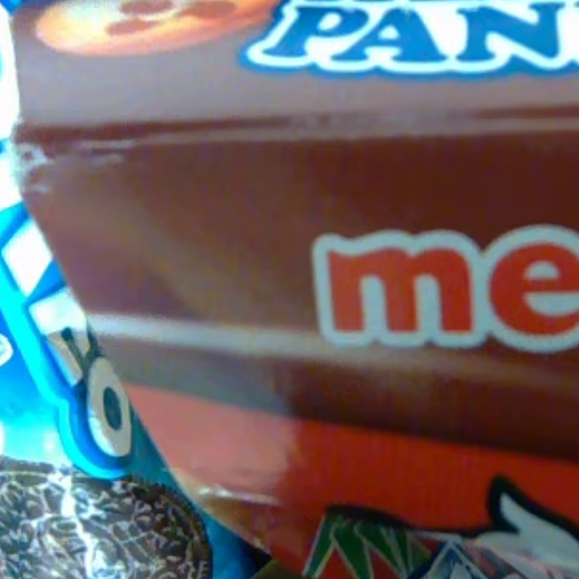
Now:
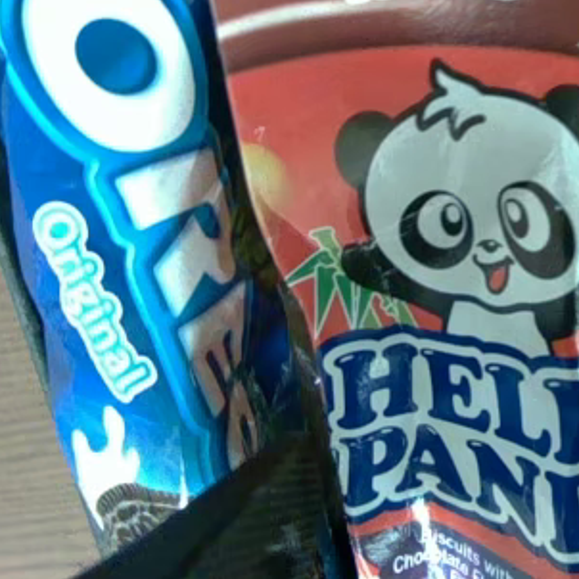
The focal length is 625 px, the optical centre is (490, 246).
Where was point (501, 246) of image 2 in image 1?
moved
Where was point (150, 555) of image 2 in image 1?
on the gripper
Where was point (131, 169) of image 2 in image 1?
out of view
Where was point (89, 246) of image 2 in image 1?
out of view
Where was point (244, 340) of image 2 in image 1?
hidden
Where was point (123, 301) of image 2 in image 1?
out of view
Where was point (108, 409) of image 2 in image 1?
out of view
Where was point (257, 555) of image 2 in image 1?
on the gripper
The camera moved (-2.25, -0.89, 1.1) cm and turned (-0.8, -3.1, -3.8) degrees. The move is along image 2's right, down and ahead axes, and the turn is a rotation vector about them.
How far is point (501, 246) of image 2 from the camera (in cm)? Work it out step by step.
In image 1: it moved, so can't triangulate
Estimated depth ≈ 7.3 cm
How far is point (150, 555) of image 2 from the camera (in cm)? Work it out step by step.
In image 1: it moves with the camera, so can't triangulate
Estimated depth ≈ 6.0 cm
